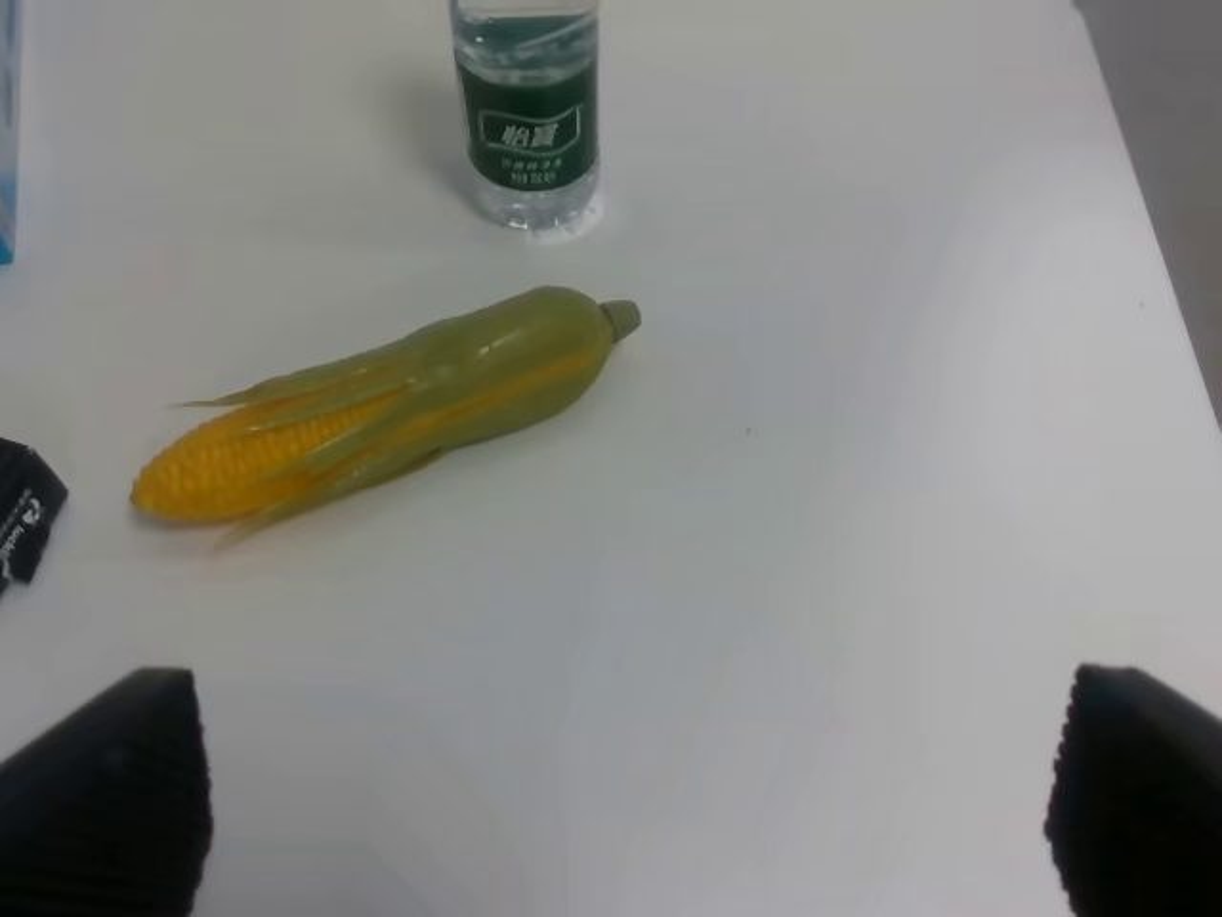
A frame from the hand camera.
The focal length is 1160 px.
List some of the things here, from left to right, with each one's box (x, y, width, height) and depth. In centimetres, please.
- blue box: [0, 0, 21, 264], 54.4 cm
- yellow corn cob: [132, 395, 263, 128], 41.0 cm
- clear plastic water bottle: [451, 0, 149, 229], 45.9 cm

